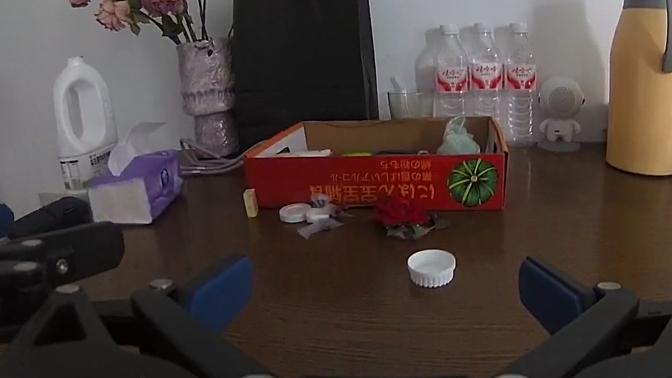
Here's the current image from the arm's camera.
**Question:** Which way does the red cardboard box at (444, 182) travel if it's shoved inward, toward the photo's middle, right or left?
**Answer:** Left.

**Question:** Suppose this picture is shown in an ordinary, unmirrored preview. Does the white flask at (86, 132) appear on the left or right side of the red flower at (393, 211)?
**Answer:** Left.

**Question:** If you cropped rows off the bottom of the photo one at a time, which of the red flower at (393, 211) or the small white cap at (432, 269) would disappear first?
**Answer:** The small white cap.

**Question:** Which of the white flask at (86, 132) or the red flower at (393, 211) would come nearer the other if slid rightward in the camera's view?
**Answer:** The white flask.

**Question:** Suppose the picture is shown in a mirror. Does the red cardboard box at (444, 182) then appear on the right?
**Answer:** No.

